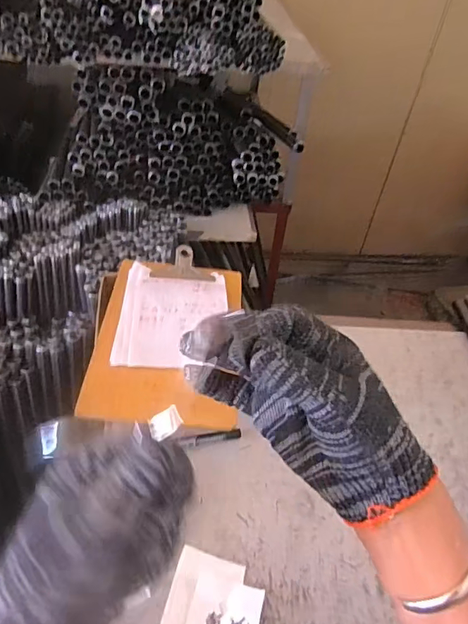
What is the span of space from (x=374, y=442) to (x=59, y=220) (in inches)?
33.01

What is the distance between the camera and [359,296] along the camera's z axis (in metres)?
2.368

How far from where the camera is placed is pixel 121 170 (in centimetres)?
97.3

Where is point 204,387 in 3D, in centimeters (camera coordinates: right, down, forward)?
(-1.9, 5.1, 30.9)

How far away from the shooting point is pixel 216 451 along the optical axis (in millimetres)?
643

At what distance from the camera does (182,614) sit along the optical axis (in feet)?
1.646

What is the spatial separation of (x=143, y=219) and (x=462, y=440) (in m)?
0.693

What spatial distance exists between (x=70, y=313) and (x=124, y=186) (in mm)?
305

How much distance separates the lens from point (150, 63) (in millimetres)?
723

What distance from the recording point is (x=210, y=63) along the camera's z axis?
715 mm

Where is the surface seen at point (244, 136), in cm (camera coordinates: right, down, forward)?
(2.1, -36.4, 95.9)

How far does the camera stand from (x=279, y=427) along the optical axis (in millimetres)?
293

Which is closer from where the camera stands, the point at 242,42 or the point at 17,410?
the point at 242,42

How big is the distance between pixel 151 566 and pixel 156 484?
5.6cm

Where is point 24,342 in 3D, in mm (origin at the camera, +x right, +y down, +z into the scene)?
(-375, 55, 829)

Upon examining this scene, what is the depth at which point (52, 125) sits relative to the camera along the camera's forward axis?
4.722 feet

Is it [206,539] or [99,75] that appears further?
[99,75]

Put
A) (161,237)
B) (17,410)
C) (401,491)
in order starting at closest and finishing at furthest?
(401,491) < (17,410) < (161,237)

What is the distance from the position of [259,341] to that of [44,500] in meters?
0.133

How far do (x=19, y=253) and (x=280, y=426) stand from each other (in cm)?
75.4

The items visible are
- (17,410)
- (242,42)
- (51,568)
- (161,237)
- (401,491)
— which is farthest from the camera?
(161,237)

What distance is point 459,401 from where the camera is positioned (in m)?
0.753
